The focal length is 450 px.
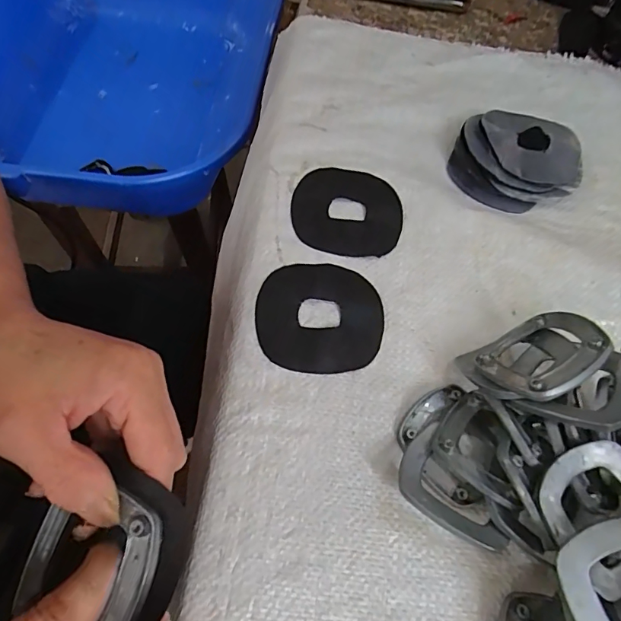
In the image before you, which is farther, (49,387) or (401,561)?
(401,561)

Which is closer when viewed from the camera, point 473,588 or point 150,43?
point 473,588

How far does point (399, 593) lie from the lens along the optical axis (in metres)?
0.23

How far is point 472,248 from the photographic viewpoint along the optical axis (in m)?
0.33

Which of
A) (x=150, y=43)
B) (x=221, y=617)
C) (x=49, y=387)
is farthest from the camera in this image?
(x=150, y=43)

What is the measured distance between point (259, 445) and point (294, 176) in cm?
19.9

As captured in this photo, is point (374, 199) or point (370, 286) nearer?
point (370, 286)

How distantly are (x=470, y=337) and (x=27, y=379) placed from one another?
0.819 feet

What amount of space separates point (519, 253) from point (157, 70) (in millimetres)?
709

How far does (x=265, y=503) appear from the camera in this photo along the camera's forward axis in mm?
241

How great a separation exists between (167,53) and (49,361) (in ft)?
2.60

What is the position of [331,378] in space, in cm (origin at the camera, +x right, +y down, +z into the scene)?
(1.3, 4.2, 27.5)

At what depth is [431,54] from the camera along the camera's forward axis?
431 mm

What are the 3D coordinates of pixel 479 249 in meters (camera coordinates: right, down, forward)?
(0.123, -0.044, 0.330)

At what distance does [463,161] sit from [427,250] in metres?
0.09

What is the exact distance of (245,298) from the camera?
0.969 feet

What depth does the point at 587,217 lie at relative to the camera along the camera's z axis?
0.36 meters

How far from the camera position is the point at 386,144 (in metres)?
0.37

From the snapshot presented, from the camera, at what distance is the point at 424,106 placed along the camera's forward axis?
1.307 ft

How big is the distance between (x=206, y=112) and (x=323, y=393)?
59.5cm

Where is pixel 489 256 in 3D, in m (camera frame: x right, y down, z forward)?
(0.131, -0.039, 0.329)

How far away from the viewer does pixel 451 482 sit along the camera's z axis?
0.827 ft

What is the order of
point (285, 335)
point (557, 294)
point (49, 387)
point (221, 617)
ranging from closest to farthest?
1. point (49, 387)
2. point (221, 617)
3. point (285, 335)
4. point (557, 294)
